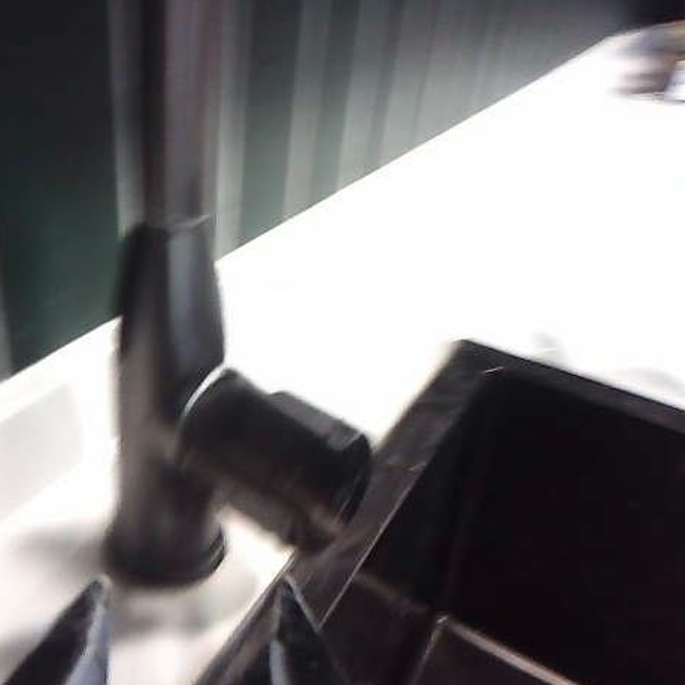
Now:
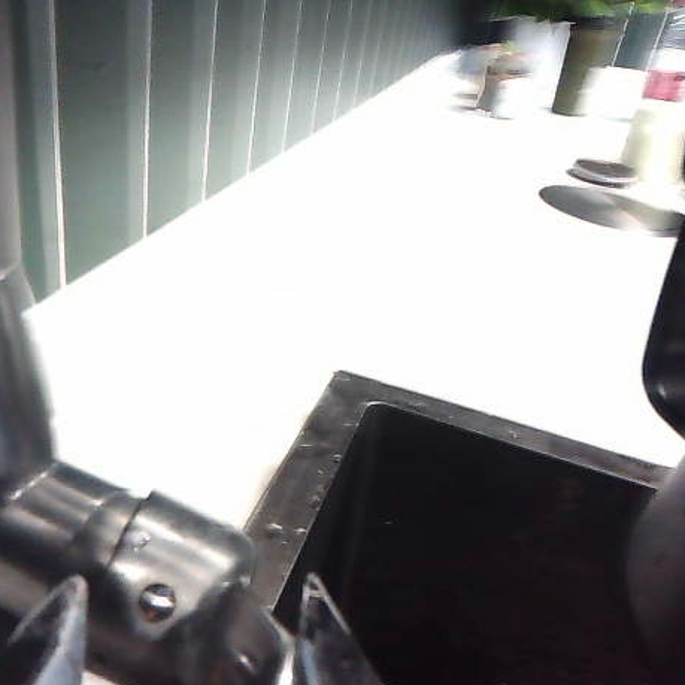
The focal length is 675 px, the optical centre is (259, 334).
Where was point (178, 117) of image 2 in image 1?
[334, 103]
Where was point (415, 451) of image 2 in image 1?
[534, 420]
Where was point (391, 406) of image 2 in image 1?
[509, 374]
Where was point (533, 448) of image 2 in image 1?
[652, 420]
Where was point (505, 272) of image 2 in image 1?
[654, 260]
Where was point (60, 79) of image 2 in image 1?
[238, 73]
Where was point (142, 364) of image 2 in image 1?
[287, 322]
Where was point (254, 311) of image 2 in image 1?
[391, 283]
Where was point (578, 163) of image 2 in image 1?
out of view
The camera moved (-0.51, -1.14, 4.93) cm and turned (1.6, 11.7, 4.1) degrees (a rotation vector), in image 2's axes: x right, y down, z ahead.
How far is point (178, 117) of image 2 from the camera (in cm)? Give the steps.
Match in image 1: (334, 103)
Lens distortion: small
Corrected for the turn = (334, 103) rotated by (-1.6, -11.7, -4.1) degrees = (180, 124)
Shift in y = 124 − 117 = 7 px, too small to triangulate
Estimated depth ≈ 40.3 cm
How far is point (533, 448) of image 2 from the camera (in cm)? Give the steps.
Match in image 1: (652, 420)
Lens distortion: small
Corrected for the turn = (652, 420) rotated by (-1.6, -11.7, -4.1) degrees = (491, 409)
Shift in x = 491 − 533 = -42 px
Pixels from centre = 491 − 259 = 232 px
Depth = (focal length × move right − pixels from centre × move ahead) ÷ shift = (675 × (-0.51) − 232 × 4.93) ÷ (-42) = (-344.25 − 1143.76) ÷ (-42) = -1488.01 ÷ (-42) = 35.4 cm
